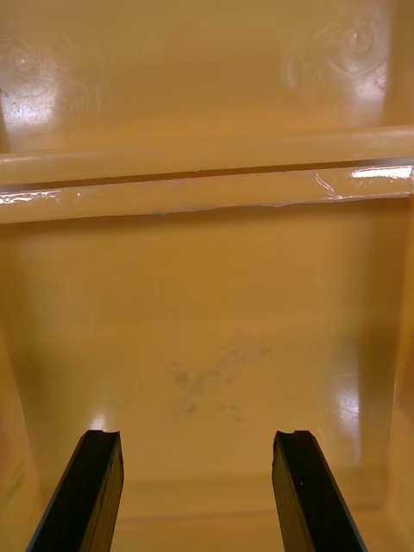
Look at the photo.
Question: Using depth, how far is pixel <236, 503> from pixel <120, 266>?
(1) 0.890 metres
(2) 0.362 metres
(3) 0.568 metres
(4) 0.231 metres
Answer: (4)

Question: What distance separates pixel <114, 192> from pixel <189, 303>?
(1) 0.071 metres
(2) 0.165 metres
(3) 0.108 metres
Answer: (3)

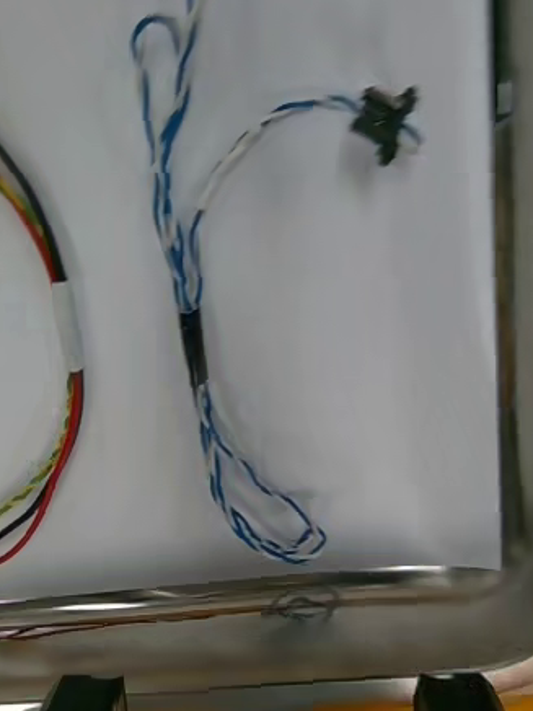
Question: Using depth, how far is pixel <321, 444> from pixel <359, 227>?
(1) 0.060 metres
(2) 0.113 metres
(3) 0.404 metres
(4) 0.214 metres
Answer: (1)

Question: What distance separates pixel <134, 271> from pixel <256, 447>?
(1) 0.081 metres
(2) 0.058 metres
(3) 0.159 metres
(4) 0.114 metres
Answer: (2)

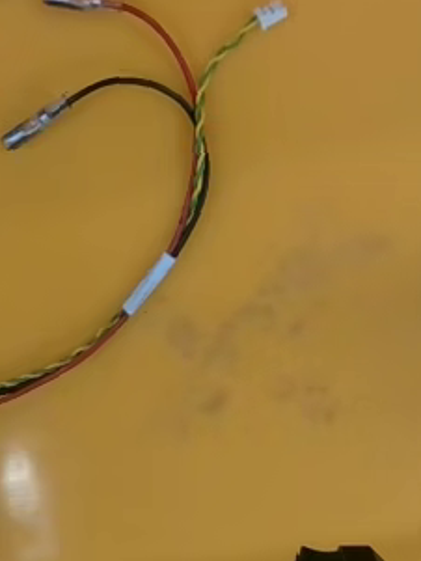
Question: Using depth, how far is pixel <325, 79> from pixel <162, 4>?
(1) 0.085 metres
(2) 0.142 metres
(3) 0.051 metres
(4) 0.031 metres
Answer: (3)

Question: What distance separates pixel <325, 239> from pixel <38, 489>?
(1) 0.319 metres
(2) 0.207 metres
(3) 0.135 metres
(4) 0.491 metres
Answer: (3)

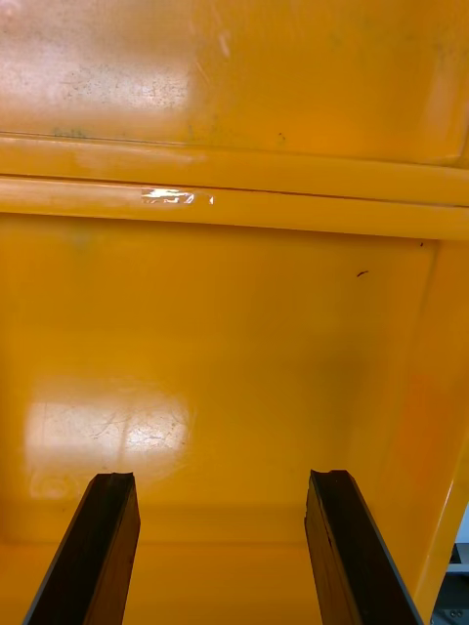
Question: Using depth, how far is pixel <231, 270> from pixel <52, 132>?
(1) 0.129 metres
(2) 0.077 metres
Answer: (1)

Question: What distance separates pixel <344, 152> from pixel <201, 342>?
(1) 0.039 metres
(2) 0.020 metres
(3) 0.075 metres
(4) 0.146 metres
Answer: (4)

